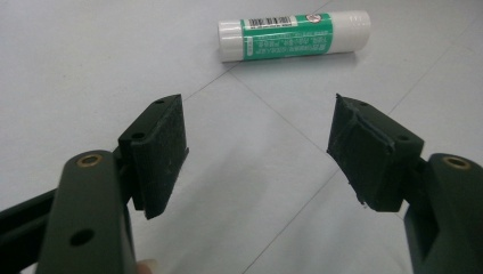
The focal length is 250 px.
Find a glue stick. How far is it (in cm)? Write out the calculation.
Pixel: (322, 33)
Edge pixels: (219, 41), (370, 29)
Span in the image = sqrt((370 - 219)**2 + (41 - 29)**2) = 151 px
Physical span ~ 9.6 cm
Depth = focal length * physical span / span in the image = 250 * 9.6 / 151 = 15.9 cm
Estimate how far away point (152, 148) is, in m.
0.074
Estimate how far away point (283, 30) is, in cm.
15.0
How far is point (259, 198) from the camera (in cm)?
12.6
